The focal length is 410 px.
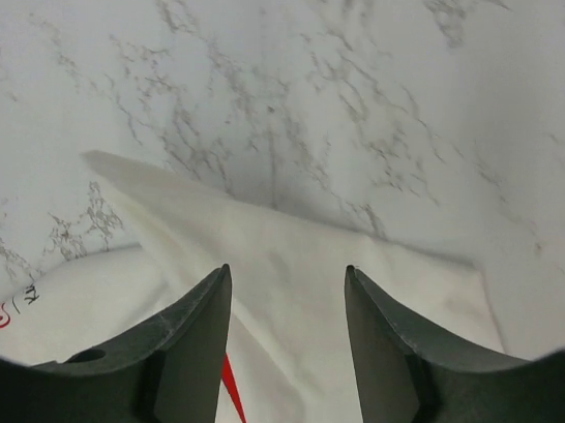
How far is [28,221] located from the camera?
35.3 cm

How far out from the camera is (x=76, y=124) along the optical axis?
0.350m

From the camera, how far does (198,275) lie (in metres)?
0.272

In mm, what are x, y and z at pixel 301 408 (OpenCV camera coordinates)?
(16, 161, 324)

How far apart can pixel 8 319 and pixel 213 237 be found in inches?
7.74

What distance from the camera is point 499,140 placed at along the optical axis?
0.313 metres

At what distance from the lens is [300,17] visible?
0.331m

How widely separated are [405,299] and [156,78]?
0.274 m

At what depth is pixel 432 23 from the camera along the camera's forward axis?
0.320 meters

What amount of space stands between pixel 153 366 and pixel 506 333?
31.8 centimetres

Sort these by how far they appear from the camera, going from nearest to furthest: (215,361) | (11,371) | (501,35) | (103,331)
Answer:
(11,371) → (215,361) → (501,35) → (103,331)

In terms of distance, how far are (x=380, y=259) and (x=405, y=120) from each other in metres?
0.112

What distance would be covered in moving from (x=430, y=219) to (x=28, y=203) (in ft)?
1.117

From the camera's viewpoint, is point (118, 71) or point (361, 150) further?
point (118, 71)

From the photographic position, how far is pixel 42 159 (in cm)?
35.3

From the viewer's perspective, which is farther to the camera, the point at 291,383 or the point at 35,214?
the point at 35,214

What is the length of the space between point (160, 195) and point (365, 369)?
19.3cm

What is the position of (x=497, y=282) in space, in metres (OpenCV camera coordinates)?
(0.169, 0.056, 0.310)

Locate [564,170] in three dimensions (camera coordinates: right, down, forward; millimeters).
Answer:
(219, -32, 307)

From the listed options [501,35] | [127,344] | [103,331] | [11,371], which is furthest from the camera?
[103,331]

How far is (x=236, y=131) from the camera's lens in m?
0.335

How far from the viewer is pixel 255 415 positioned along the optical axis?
1.054 feet

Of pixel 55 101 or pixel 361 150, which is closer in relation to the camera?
pixel 361 150
